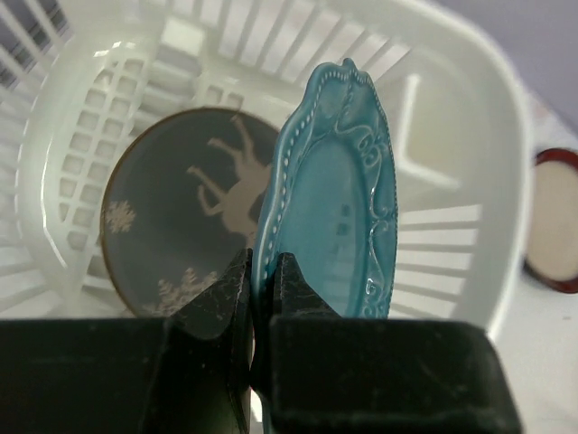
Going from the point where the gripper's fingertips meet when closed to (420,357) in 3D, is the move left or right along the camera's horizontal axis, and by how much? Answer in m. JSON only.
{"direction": "right", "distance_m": 0.018}

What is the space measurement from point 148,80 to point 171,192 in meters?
0.131

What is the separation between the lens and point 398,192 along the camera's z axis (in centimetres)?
35.1

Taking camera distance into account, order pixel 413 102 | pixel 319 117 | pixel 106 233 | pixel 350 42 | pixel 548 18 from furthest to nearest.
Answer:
1. pixel 548 18
2. pixel 413 102
3. pixel 350 42
4. pixel 106 233
5. pixel 319 117

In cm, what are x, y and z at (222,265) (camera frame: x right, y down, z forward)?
(-5.5, 4.1, 32.7)

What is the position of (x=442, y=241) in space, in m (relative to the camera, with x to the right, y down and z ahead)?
(0.148, 0.020, 0.327)

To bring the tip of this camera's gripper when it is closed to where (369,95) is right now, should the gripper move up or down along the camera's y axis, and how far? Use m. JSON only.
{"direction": "up", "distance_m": 0.085}

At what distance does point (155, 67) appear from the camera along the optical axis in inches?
13.16

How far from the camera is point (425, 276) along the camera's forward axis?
0.328 metres

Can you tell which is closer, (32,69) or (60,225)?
(32,69)

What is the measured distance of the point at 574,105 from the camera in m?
0.516

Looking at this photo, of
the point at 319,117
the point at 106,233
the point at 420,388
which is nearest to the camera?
the point at 420,388

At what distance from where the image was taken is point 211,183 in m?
0.320

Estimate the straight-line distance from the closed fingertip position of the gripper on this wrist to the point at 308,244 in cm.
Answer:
3.3

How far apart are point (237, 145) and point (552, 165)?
0.479 metres

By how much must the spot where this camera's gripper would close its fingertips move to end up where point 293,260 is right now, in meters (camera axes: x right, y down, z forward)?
(0.009, -0.002, -0.019)

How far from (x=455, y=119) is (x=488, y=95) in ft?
0.106

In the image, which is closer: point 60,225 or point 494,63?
point 494,63

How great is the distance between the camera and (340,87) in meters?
0.170

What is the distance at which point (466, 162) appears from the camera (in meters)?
0.315

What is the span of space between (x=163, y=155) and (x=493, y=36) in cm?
48.3

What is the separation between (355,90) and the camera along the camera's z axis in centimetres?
18.2

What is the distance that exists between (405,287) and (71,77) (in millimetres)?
368

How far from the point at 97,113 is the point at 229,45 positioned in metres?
0.140

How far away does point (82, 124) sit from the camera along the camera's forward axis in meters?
0.326

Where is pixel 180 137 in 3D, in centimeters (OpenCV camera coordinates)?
(-8.4, -6.8, 29.3)
